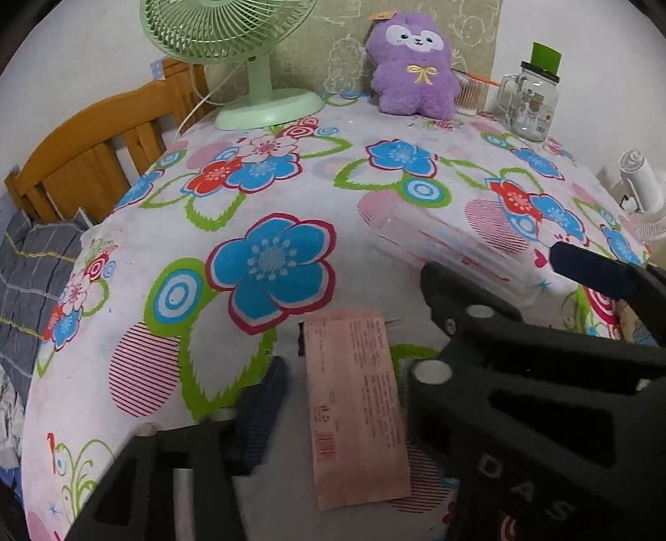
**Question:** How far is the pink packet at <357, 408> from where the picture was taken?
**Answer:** 10.2cm.

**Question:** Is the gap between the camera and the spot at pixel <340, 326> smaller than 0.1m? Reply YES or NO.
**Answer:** NO.

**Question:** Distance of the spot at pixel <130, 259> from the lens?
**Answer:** 17.7cm.

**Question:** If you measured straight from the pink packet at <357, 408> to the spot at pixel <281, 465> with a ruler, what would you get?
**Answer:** 4.3cm.

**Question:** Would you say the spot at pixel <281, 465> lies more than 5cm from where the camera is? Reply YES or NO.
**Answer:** YES.

